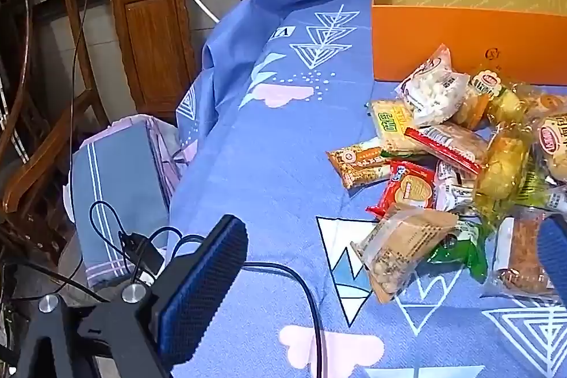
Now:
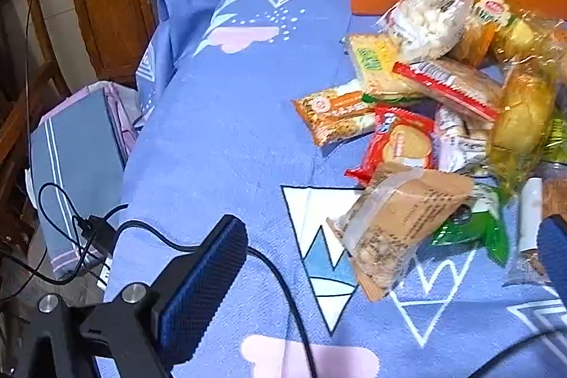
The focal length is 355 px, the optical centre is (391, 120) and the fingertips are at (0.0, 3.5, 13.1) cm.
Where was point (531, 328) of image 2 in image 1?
[498, 327]
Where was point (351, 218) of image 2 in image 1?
[369, 241]
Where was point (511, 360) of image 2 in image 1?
[482, 350]
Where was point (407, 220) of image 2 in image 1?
[409, 243]
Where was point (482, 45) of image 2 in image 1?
[477, 111]
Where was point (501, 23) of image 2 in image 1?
[493, 94]
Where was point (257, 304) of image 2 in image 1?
[294, 303]
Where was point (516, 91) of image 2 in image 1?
[495, 152]
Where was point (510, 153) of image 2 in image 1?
[489, 198]
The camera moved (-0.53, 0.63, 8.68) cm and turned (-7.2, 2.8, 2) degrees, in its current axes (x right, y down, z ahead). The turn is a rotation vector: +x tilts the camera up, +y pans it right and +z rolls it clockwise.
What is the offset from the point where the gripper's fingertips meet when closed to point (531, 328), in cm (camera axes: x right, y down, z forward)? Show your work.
In image 1: (498, 327)
Lens distortion: significant, but it mostly cancels in the depth
Corrected for the turn = (498, 327) rotated by (7.2, -2.8, -2) degrees = (479, 266)
Parallax in y = 266 − 328 = -62 px
Pixels from centre = 266 − 120 = 146 px
Depth = (focal length × move down − pixels from centre × move ahead) ÷ parallax = (355 × 0.63 − 146 × 8.68) ÷ (-62) = (223.65 − 1267.28) ÷ (-62) = -1043.63 ÷ (-62) = 16.8 cm
Right of the camera ≈ 8.1 cm
Down from the camera ≈ 12.0 cm
Offset = (right, down, depth) − fingertips = (8.1, 12.0, 16.8) − (0.0, 3.5, 13.1) = (8.1, 8.5, 3.7) cm
Between the fingers? no
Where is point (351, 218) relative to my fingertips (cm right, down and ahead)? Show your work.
In image 1: (369, 241)
Lens distortion: too large to triangulate
Depth ≈ 20.5 cm
Right of the camera ≈ -2.4 cm
Down from the camera ≈ 5.9 cm
Offset = (right, down, depth) − fingertips = (-2.4, 5.9, 20.5) − (0.0, 3.5, 13.1) = (-2.4, 2.4, 7.4) cm
Between the fingers? no
